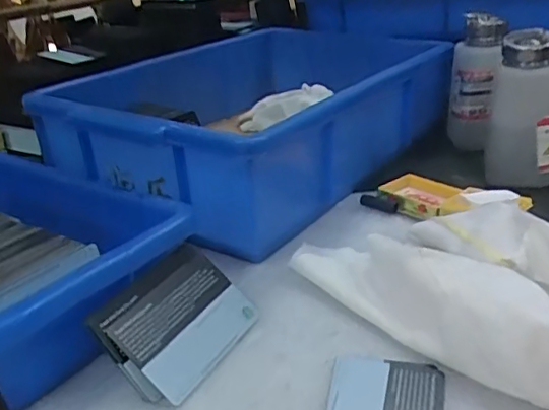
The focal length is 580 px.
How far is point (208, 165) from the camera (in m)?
0.51
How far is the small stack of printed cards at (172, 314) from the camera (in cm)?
32.5
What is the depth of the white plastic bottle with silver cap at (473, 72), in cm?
56.9
